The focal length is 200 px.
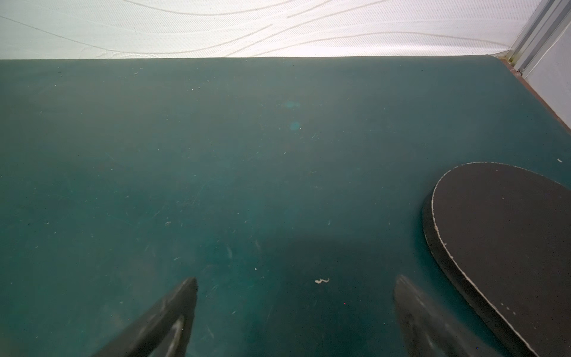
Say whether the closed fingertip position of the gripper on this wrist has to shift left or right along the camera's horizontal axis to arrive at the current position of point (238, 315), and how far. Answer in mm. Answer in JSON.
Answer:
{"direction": "left", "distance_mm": 36}

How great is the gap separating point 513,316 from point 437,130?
18.3 centimetres

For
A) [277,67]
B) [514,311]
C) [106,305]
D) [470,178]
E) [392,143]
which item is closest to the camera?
[514,311]

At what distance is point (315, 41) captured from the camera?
35.8cm

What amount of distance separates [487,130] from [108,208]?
429mm

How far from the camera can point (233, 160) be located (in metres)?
0.234

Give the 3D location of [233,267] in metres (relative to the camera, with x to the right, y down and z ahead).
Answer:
(-0.044, 0.070, 0.163)

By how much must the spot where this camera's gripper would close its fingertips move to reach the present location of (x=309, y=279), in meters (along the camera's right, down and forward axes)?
(0.015, 0.023, 0.059)

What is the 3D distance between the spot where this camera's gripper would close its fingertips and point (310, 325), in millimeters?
63

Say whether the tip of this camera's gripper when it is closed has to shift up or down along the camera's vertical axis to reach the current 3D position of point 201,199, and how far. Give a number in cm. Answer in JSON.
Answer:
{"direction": "up", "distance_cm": 2.9}

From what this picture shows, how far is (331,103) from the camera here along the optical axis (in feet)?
0.935

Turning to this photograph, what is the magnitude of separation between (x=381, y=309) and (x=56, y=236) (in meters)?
0.292

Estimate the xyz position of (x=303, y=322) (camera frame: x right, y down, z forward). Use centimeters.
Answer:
(1.0, 9.4, 13.9)

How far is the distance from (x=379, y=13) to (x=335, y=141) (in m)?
0.234

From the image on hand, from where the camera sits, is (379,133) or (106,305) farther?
(379,133)

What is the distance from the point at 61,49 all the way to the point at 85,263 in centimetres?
55.5

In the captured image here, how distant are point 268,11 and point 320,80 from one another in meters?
0.146

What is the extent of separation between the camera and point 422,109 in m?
0.264

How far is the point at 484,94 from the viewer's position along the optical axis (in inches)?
10.81

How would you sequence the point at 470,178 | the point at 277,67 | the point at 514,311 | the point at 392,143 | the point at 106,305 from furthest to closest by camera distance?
1. the point at 277,67
2. the point at 392,143
3. the point at 470,178
4. the point at 106,305
5. the point at 514,311

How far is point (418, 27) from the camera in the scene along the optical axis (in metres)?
0.323

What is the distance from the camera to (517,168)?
0.570ft

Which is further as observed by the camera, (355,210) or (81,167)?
(81,167)

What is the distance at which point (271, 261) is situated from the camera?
164 mm

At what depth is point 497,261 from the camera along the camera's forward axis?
133 millimetres

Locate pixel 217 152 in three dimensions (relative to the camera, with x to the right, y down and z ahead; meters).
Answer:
(-0.086, -0.027, 0.244)
